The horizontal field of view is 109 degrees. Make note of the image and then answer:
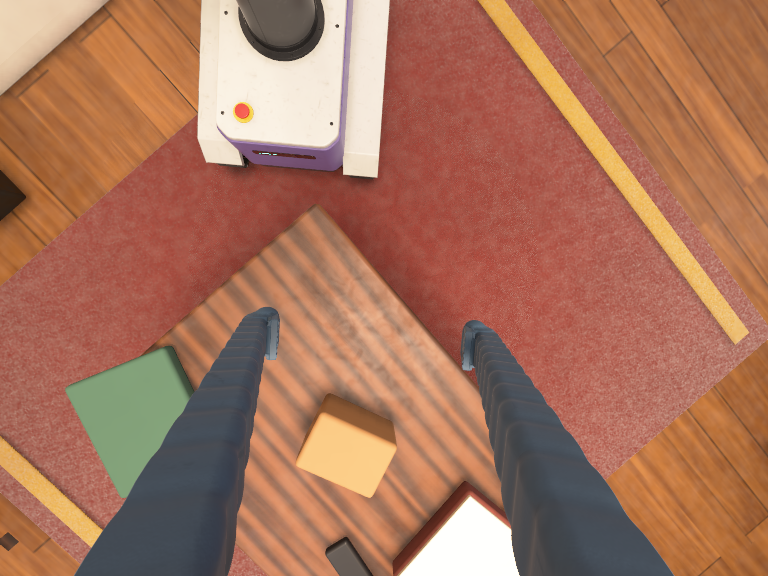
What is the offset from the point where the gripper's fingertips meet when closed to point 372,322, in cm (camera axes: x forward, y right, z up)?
(21.2, -0.8, -1.3)

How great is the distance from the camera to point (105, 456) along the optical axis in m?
0.473

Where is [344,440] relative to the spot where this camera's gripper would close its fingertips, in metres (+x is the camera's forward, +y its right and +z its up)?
(0.141, -0.050, -0.192)

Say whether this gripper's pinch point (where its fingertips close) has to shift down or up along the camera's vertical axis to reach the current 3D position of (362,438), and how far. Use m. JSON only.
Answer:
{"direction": "down", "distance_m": 0.189}

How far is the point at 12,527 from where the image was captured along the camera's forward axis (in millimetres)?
945

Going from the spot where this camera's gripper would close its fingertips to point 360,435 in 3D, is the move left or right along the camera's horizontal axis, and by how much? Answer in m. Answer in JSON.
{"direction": "left", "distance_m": 0.025}

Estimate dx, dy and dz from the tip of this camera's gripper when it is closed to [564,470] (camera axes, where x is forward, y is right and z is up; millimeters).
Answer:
(-219, 65, -2)

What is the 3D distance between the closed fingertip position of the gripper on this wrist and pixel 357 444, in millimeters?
247

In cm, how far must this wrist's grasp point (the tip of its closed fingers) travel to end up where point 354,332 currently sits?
21.8

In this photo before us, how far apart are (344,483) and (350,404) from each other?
4.65 inches

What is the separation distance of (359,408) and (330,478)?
0.113 metres

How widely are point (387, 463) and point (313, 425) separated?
13.5cm

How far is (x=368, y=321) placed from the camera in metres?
0.510

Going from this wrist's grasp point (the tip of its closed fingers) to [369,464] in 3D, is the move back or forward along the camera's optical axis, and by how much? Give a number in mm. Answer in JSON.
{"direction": "forward", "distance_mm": 146}

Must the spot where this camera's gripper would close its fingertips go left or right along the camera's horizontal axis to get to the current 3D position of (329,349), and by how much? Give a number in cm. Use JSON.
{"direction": "left", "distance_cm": 8.8}

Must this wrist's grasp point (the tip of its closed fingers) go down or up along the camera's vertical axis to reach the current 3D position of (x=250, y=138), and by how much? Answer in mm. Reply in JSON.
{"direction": "up", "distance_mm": 410}

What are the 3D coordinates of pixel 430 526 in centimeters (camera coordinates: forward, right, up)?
(52.3, 8.8, -45.1)

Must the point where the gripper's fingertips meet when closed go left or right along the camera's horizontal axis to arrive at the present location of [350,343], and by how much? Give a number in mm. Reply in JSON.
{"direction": "left", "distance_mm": 49}

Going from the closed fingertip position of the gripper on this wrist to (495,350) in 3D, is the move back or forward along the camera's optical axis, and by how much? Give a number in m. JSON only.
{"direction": "back", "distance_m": 0.090}

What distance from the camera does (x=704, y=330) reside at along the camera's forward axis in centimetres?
101.6
